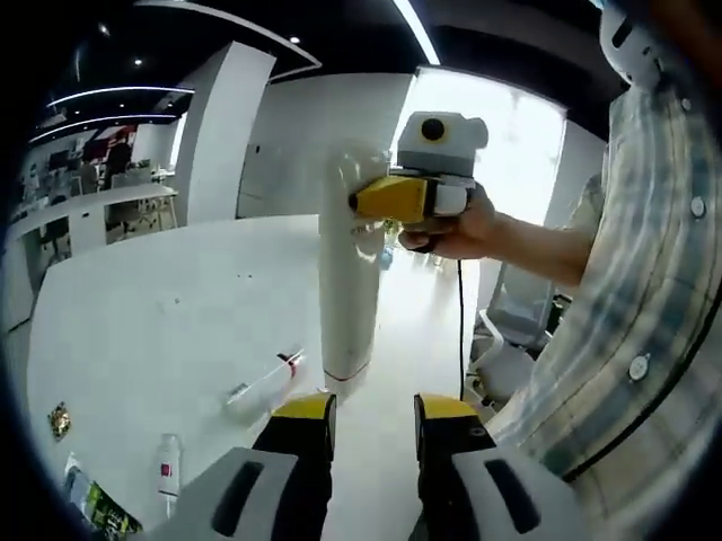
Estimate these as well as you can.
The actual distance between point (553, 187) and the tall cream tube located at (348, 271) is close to 2611 mm.
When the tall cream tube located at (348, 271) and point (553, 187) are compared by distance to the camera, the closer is the tall cream tube located at (348, 271).
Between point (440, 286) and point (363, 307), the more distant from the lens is point (440, 286).
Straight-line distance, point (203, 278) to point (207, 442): 444 mm.
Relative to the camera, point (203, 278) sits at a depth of 507 mm.
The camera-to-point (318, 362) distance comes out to 394 mm.
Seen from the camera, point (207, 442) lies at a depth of 193 mm.
